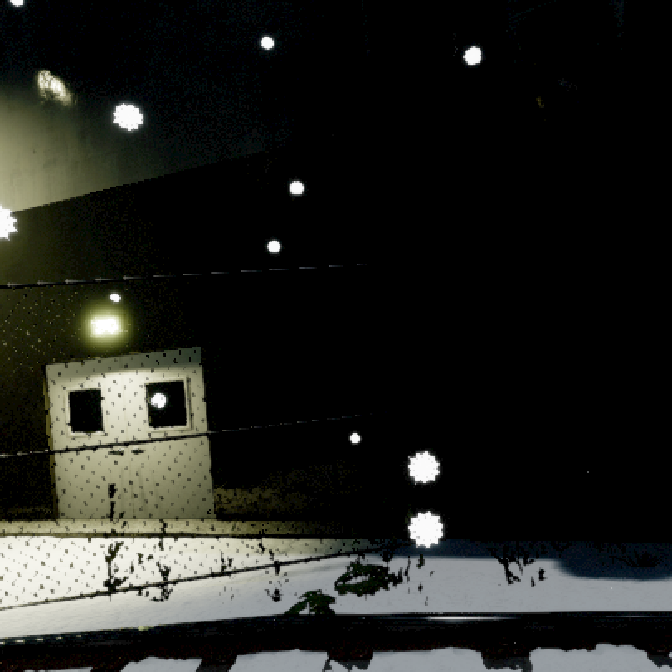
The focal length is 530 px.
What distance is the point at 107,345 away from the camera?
8399 millimetres

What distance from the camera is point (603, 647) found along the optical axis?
9.33 ft

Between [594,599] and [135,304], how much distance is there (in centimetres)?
708

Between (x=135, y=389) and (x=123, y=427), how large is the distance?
0.63m

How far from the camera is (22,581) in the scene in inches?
245

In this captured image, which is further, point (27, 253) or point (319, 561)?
point (27, 253)

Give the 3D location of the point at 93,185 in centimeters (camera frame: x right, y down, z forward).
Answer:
(-363, -228, 857)

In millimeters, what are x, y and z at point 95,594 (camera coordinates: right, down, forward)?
(-2245, 2462, 5152)

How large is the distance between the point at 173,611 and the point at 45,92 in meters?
8.34

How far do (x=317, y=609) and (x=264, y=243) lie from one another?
4.98 m

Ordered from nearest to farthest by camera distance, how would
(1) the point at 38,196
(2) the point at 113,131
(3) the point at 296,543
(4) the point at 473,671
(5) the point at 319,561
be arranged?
(4) the point at 473,671, (5) the point at 319,561, (3) the point at 296,543, (2) the point at 113,131, (1) the point at 38,196

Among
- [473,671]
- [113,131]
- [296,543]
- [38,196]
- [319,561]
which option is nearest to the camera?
[473,671]

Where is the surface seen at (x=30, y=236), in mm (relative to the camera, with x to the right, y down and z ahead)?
(-4824, -1566, 9055)

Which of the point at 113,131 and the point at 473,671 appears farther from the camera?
the point at 113,131

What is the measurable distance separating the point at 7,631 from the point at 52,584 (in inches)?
73.7

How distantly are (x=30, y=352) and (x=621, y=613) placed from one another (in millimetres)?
9025

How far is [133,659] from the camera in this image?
3442 mm

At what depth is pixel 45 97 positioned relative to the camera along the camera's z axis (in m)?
8.98

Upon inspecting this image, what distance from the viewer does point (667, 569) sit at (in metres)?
4.00

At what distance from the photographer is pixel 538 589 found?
373cm

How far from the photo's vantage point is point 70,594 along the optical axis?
219 inches

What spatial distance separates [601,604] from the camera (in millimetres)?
3343
